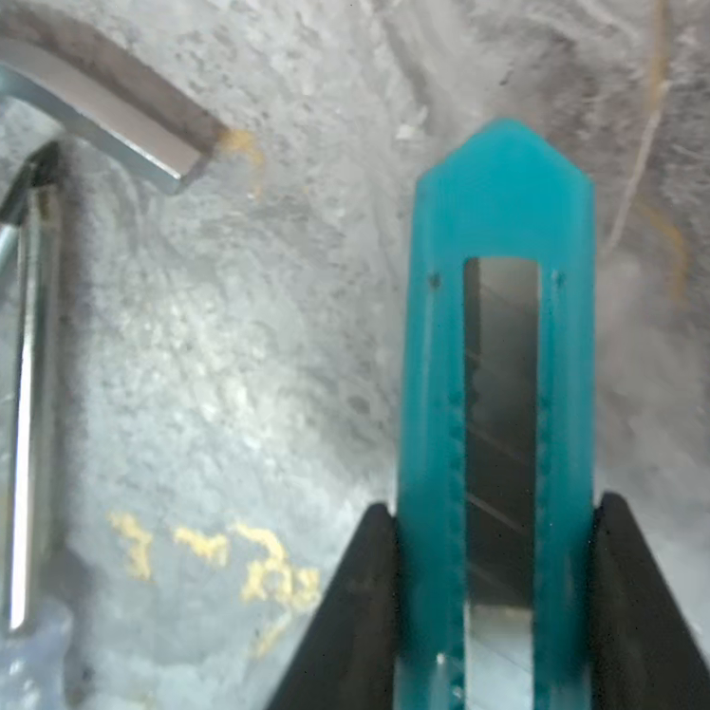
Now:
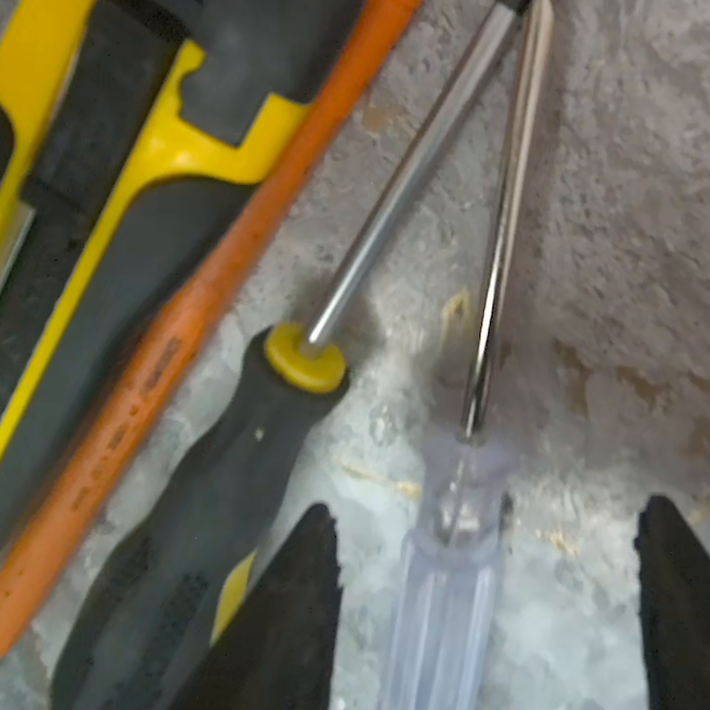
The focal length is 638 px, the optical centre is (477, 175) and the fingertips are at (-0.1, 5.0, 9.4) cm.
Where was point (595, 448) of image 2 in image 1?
[163, 606]
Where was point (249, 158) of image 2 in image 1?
out of view
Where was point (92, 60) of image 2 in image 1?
out of view
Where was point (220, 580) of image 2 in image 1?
out of view
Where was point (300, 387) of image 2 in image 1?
out of view
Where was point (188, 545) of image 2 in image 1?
out of view
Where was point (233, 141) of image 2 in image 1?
out of view
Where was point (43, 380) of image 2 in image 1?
out of view
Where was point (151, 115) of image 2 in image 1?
out of view
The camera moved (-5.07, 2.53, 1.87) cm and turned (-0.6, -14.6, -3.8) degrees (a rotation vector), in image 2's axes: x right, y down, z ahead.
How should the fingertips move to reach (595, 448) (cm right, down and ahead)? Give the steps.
In image 1: (163, 606)
Lens distortion: small
With the camera's turn undone = (163, 606) rotated by (0.6, 14.6, 3.8) degrees = (323, 544)
Shift in x = 323 - 595 = -272 px
Pixels from centre = 323 - 477 = -154 px
Depth = (focal length × move right - pixels from centre × move ahead) / shift = (638 × (-5.07) - (-154) × 1.87) / (-272) = (-3234.66 - (-287.98)) / (-272) = -2946.68 / (-272) = 10.8 cm
Right of the camera ≈ 2.0 cm
Down from the camera ≈ 4.4 cm
Offset = (right, down, depth) - fingertips = (2.0, 4.4, 10.8) - (-0.1, 5.0, 9.4) = (2.1, -0.6, 1.4) cm
Between the fingers? no
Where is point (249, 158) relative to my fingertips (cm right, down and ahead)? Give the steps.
In image 1: out of view, so can't triangulate
Depth by eye ≈ 8.9 cm
Right of the camera = (x - centre x) × depth / focal length = (249 - 477) × 8.9 / 638 = -3.2 cm
Down from the camera = (y - centre y) × depth / focal length = (158 - 175) × 8.9 / 638 = -0.2 cm
Offset = (right, down, depth) - fingertips = (-3.2, -0.2, 8.9) - (-0.1, 5.0, 9.4) = (-3.1, -5.2, -0.5) cm
Between the fingers? no
